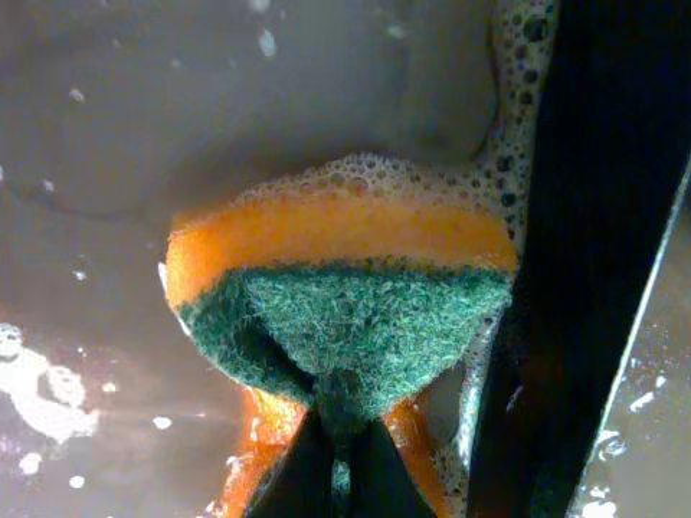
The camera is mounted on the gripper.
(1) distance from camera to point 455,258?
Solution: 0.083 m from the camera.
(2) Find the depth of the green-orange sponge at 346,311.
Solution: I'd say 0.081 m.
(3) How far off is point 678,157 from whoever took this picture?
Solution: Depth: 0.064 m.
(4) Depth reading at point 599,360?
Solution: Close to 0.079 m.
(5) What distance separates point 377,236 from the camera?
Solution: Somewhere near 0.083 m.
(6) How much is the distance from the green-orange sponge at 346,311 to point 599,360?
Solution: They're about 0.044 m apart.
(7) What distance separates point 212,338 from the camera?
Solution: 0.084 m.
